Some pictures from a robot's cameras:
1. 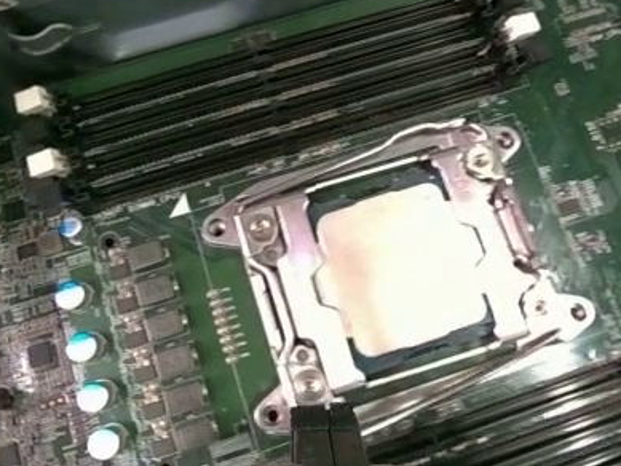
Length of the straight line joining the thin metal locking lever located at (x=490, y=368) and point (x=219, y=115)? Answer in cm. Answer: 11.0
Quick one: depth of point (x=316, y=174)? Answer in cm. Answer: 19.2
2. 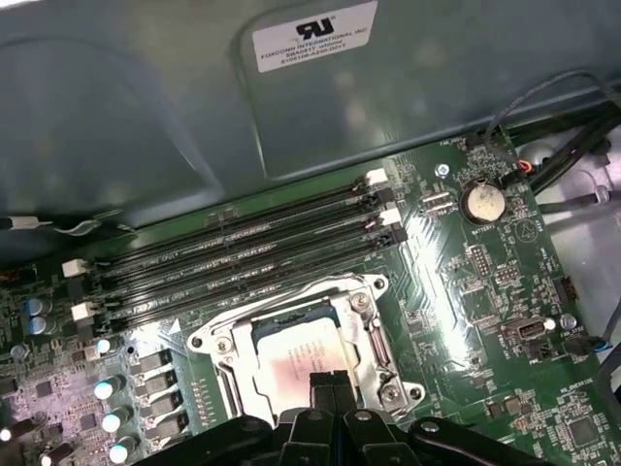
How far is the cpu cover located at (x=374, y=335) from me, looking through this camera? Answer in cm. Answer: 18.6
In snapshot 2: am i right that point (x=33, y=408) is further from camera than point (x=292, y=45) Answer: Yes.
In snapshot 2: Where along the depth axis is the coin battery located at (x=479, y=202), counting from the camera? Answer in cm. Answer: 19.8
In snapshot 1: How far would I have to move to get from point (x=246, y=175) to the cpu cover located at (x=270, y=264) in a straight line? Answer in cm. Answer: 2.9
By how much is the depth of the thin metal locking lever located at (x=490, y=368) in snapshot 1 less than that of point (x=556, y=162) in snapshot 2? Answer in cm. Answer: 3.3
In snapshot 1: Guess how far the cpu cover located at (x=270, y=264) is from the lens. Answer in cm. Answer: 18.6
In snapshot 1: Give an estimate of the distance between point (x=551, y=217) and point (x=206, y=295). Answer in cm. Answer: 10.7
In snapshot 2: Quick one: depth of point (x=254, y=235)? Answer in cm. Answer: 19.4
